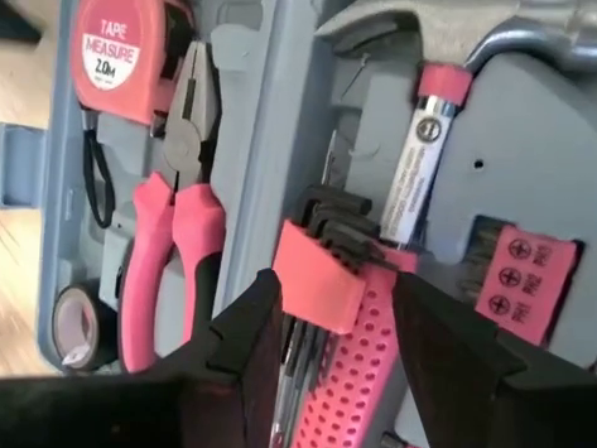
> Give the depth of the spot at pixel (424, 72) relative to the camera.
Looks like 10.9 cm.
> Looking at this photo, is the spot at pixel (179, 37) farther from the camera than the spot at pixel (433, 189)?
yep
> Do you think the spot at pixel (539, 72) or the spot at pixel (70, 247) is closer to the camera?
The spot at pixel (539, 72) sits closer.
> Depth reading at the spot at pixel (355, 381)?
Roughly 12.1 cm from the viewpoint.
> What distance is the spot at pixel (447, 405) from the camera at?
Around 7.6 cm.
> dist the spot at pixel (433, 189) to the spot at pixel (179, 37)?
I'd say 11.0 cm.
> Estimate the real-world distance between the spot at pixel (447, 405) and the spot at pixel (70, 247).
roughly 21.8 cm
